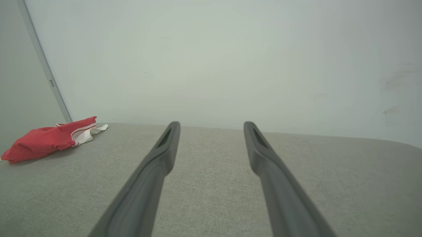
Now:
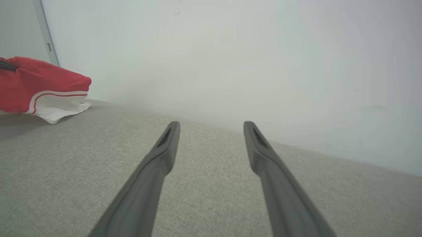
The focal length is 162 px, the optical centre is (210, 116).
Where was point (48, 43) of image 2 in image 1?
[50, 80]
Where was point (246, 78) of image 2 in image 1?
[226, 87]
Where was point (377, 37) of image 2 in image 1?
[311, 45]
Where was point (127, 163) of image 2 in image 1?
hidden
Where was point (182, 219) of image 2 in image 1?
[196, 179]
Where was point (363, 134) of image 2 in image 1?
[318, 115]
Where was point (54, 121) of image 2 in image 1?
[85, 142]
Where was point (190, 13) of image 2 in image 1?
[175, 44]
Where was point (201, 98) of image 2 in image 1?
[193, 107]
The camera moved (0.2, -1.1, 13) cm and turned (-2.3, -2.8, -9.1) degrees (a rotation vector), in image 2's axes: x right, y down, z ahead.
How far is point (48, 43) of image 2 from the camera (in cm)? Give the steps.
Same point in image 1: (50, 80)
Lens distortion: too large to triangulate
Depth ≈ 74.0 cm
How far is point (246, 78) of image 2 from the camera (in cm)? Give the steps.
Same point in image 1: (226, 87)
Lens distortion: small
With the camera's turn undone = (226, 87) rotated by (2.3, 2.8, 9.1) degrees = (239, 84)
Shift in x = 239 − 246 = -7 px, too small to triangulate
Depth ≈ 46.7 cm
